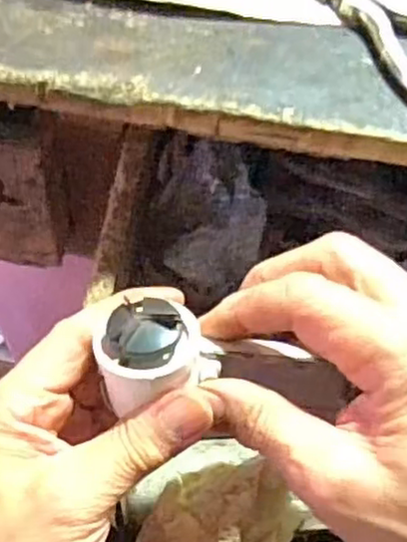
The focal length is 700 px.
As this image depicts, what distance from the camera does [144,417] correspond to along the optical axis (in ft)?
0.82

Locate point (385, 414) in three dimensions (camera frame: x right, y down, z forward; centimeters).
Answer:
(5.8, 4.7, 23.0)

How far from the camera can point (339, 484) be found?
226 mm

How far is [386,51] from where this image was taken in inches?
12.75

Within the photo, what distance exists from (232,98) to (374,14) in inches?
2.91

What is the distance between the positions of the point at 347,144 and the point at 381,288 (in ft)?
0.28

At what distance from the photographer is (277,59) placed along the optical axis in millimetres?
326

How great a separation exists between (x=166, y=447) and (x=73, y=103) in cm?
16.3

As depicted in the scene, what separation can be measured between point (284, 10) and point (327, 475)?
0.22m

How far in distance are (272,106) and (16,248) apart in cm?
22.7

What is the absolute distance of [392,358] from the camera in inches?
8.94

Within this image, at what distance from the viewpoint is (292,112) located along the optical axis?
311 millimetres

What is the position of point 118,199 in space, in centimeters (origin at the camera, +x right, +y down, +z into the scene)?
(-4.8, -3.8, 38.7)

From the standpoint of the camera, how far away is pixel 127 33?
0.32 m

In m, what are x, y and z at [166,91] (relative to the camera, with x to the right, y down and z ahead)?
(-0.017, -0.077, 0.312)

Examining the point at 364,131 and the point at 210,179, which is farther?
the point at 210,179

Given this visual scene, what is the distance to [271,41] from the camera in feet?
1.08

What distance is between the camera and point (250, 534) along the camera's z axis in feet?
1.12

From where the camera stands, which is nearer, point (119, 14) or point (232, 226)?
point (119, 14)
